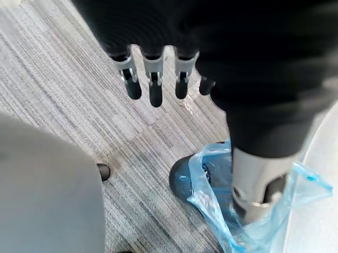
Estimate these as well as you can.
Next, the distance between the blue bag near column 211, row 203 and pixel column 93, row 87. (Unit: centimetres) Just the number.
54.8

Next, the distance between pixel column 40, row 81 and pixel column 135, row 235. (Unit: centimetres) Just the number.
59.9

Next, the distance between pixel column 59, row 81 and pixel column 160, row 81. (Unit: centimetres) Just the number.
56.1

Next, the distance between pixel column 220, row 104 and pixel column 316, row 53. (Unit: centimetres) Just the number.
3.0

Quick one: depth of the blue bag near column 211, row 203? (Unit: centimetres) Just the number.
28.6

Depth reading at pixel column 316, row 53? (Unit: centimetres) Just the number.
4.3

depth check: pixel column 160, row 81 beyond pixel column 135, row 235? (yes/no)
no

